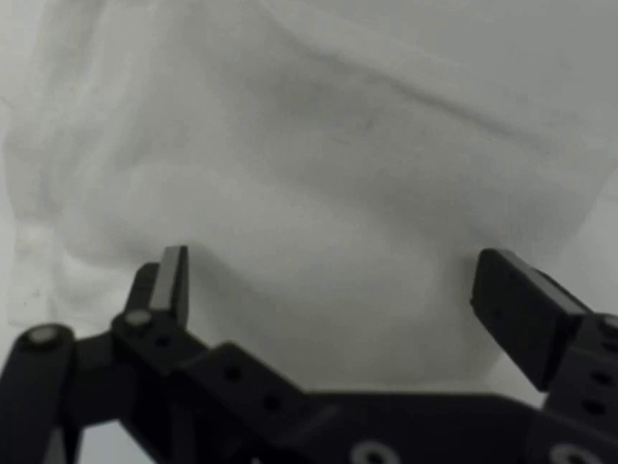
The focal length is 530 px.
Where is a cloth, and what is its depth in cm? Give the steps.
Position in the image: (234, 129)
Endpoints: (14, 121), (565, 242)
Size in the image = √((565 - 14)² + (242 - 121)²) = 564 px
Real size ≈ 20.0 cm
Depth = focal length × real size / size in the image = 530 × 20.0 / 564 = 18.8 cm
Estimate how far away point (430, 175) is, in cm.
17.4
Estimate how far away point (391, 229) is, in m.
0.183
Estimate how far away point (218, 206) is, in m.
0.189
